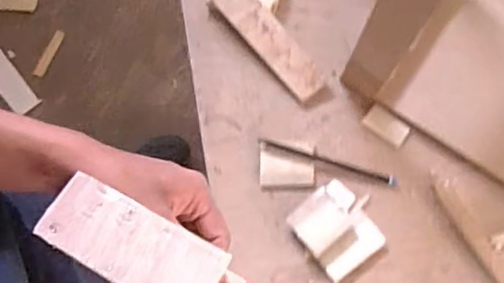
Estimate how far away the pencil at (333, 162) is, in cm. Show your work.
Edges: (259, 142), (396, 183)
Actual size across the view: about 16.8 cm
Size in pixels = sqrt((396 - 259)^2 + (183 - 142)^2) = 143 px
Focal length: about 560 px
Distance = focal length * actual size / size in pixels = 560 * 16.8 / 143 = 65.8 cm
